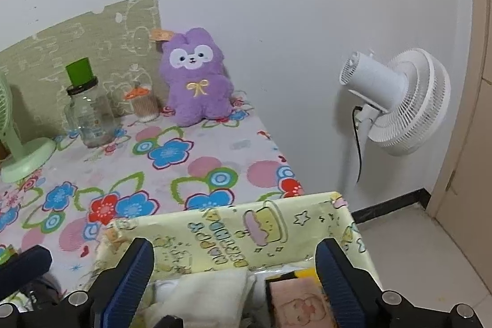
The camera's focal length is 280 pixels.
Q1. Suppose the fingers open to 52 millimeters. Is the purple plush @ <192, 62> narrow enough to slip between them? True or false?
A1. False.

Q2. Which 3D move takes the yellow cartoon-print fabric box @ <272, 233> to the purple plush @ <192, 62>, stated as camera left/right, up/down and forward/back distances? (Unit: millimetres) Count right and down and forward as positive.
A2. (-116, -275, 305)

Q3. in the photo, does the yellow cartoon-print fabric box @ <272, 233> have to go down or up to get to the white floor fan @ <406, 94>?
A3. up

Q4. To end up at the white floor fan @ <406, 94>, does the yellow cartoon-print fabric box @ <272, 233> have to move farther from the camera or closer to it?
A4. farther

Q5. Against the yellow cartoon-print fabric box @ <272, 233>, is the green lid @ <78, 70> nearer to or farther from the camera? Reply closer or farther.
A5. farther

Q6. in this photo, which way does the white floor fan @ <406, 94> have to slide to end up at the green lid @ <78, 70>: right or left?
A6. left

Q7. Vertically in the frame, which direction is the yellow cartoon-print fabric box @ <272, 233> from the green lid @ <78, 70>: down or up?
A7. down

